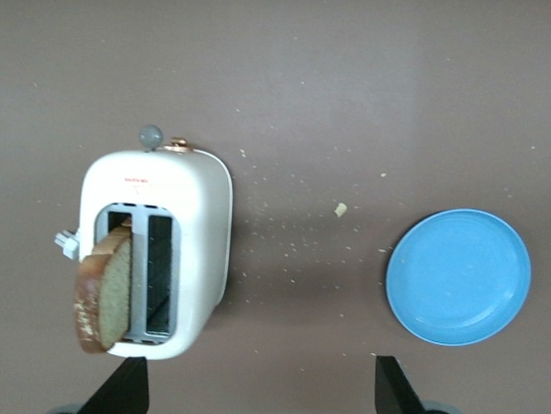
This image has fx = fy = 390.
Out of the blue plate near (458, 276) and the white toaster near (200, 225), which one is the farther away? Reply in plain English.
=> Of the blue plate near (458, 276) and the white toaster near (200, 225), the one with the larger depth is the blue plate.
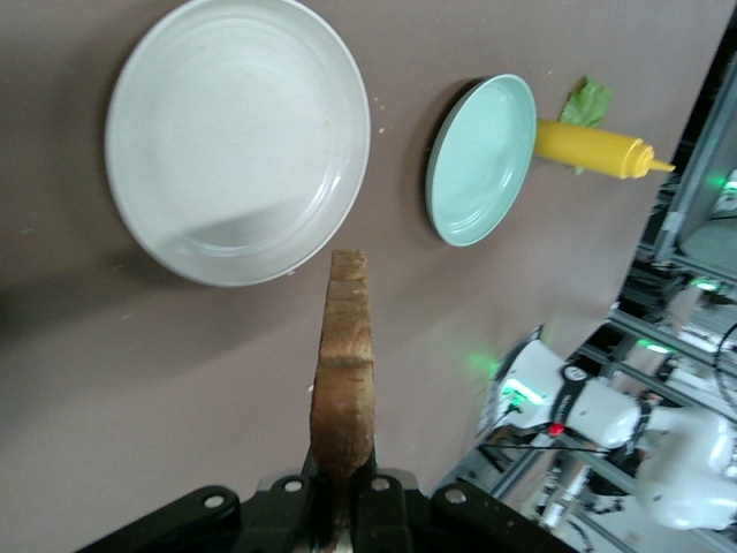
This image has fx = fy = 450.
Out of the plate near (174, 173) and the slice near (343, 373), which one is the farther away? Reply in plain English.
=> Of the plate near (174, 173) and the slice near (343, 373), the one with the larger depth is the plate.
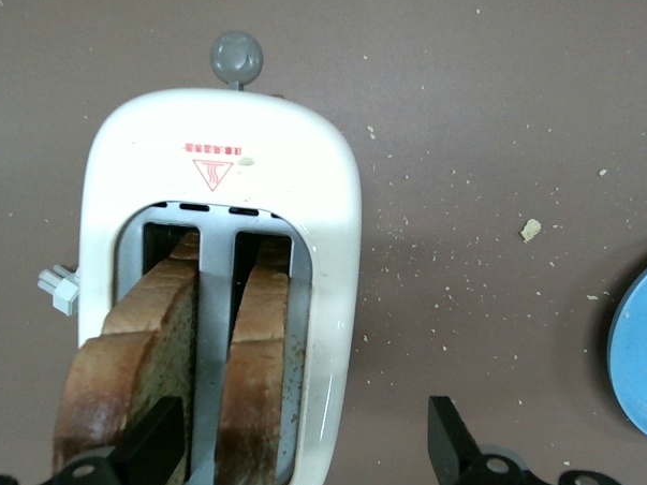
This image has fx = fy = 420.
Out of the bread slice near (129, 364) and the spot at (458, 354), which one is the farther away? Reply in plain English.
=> Of the bread slice near (129, 364) and the spot at (458, 354), the one with the larger depth is the spot at (458, 354).
